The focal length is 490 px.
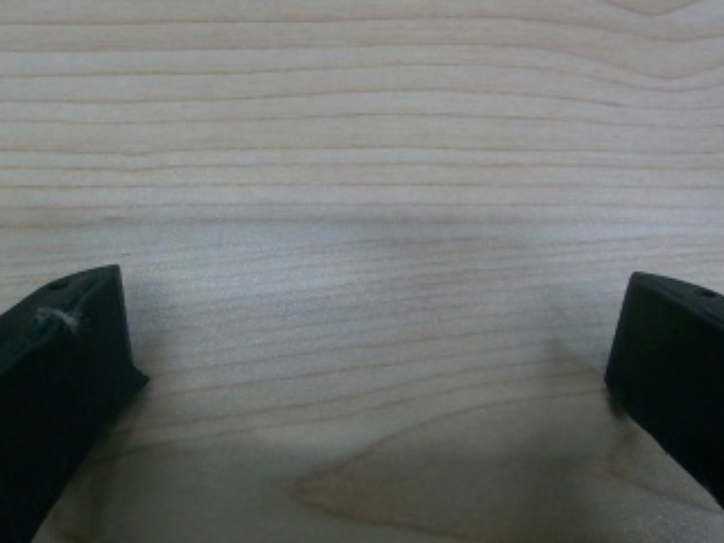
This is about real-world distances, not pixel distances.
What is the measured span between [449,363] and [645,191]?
0.066m

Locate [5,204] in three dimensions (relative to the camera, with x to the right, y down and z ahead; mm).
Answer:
(-83, -16, 108)

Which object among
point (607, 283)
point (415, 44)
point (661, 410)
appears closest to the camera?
point (661, 410)

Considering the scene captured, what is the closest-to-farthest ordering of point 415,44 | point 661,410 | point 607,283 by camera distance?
1. point 661,410
2. point 607,283
3. point 415,44

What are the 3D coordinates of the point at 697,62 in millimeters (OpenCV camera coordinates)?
(92, -57, 141)

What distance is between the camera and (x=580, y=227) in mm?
116

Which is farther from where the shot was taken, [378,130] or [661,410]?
[378,130]

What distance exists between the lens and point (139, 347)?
0.096 metres

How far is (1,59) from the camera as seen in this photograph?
0.412 feet

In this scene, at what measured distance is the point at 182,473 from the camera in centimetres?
8.7

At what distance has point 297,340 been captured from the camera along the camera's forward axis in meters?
0.100

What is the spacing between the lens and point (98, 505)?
8.3 cm

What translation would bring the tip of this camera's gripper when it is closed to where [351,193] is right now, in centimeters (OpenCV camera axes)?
(-0.3, -2.6, 0.1)

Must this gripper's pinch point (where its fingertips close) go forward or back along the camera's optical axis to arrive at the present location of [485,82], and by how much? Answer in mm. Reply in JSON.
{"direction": "forward", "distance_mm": 19}

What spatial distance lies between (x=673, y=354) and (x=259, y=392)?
0.228ft

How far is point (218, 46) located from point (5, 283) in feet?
0.266

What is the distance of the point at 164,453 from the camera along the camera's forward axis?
0.088 meters

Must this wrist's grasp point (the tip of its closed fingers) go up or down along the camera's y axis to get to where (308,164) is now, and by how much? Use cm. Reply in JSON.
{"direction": "up", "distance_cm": 3.3}

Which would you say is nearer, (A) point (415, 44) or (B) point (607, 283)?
(B) point (607, 283)

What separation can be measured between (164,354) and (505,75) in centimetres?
11.1

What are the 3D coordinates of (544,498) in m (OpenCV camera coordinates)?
(0.032, 0.041, 0.090)

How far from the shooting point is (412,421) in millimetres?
94

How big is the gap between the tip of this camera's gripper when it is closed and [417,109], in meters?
0.052

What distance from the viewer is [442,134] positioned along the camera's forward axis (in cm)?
12.4

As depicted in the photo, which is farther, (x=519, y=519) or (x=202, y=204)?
(x=202, y=204)

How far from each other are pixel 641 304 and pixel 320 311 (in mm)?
57

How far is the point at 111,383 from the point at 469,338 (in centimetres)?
6.7
